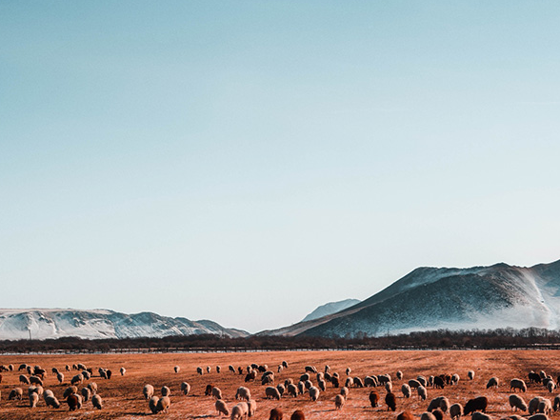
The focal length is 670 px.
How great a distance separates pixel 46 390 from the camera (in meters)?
42.1

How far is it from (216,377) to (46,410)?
29.4 metres

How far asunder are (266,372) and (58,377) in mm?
21740

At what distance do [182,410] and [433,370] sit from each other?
41666 mm

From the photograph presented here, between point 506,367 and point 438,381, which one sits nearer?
point 438,381

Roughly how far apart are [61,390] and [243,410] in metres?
25.6

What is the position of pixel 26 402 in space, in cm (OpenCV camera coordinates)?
(-1658, 1262, 4337)

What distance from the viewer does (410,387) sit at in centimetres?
4381

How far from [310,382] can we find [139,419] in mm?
15774

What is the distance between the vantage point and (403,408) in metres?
36.8

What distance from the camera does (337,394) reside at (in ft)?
136

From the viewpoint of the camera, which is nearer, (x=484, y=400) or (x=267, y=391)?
(x=484, y=400)

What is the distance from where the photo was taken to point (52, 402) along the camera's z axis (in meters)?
40.6

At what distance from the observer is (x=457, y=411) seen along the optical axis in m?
30.7

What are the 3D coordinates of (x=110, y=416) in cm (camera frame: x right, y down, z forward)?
(-900, 1104, 3519)

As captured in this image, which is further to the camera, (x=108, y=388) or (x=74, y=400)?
(x=108, y=388)

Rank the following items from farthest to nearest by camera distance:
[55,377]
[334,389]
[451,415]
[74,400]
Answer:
[55,377] → [334,389] → [74,400] → [451,415]

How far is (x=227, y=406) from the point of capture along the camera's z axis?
121ft

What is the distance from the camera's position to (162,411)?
36569mm

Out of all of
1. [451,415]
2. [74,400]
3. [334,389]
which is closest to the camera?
[451,415]

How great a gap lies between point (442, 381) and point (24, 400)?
99.3ft

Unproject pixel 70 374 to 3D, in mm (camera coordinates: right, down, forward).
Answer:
(-23112, 18310, 73496)

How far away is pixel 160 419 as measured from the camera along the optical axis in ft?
111
